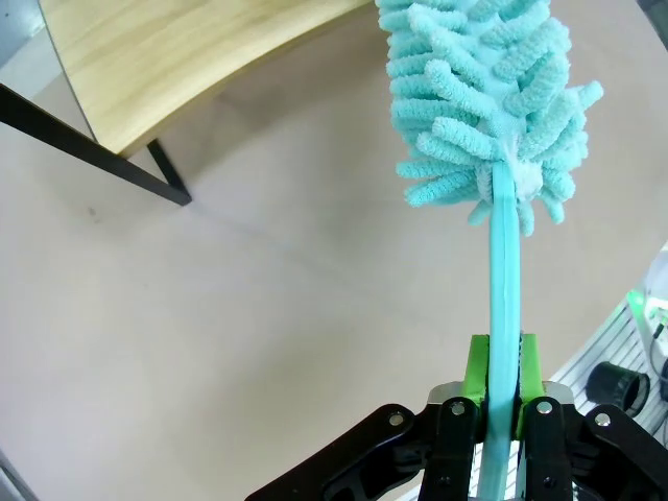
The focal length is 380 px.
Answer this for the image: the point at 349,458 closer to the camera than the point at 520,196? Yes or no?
Yes
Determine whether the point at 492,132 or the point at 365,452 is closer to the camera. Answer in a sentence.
That's the point at 365,452.
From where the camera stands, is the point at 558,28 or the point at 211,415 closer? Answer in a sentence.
That's the point at 558,28.
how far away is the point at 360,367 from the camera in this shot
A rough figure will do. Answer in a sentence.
That's 362mm.
